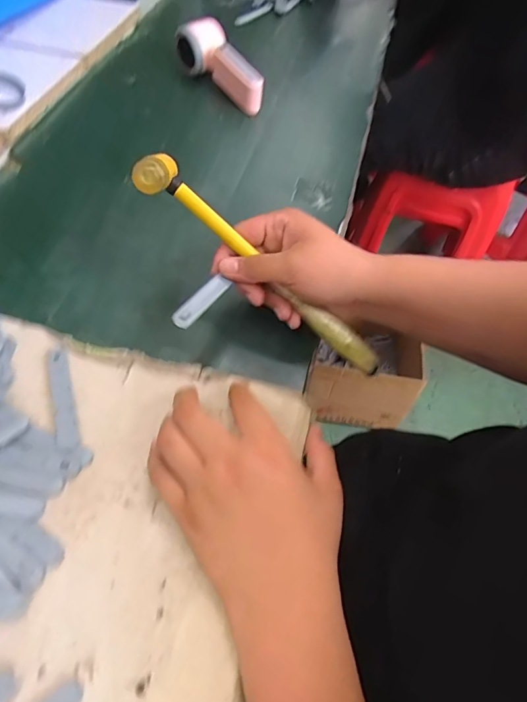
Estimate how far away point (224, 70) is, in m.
0.561
